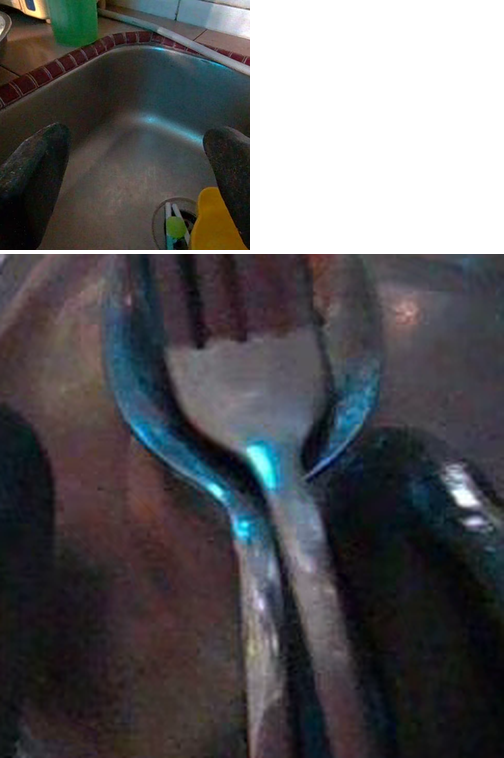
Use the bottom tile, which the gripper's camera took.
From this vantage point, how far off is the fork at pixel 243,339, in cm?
The camera is 11.6 cm from the fork at pixel 243,339.
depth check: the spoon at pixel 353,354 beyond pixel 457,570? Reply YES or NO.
YES
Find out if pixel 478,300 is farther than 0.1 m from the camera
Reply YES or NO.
YES
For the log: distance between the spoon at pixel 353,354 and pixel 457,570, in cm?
They're about 5.3 cm apart.
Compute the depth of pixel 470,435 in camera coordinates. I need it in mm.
Pixel 470,435 sits about 134 mm away.
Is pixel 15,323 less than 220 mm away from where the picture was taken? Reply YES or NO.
YES
